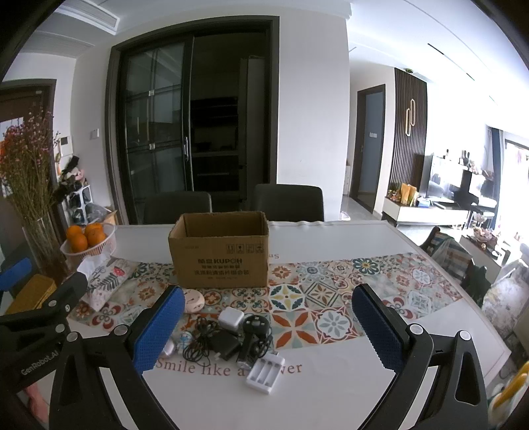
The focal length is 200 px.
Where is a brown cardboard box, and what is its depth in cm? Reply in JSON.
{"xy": [220, 261], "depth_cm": 45.3}
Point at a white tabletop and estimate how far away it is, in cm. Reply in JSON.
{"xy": [331, 390], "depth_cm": 25.3}
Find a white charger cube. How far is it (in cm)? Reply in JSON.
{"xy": [230, 319], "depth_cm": 37.4}
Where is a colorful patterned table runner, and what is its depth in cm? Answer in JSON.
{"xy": [331, 298], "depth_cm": 46.7}
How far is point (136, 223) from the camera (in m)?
1.778
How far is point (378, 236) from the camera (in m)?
0.755
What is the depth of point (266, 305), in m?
0.448
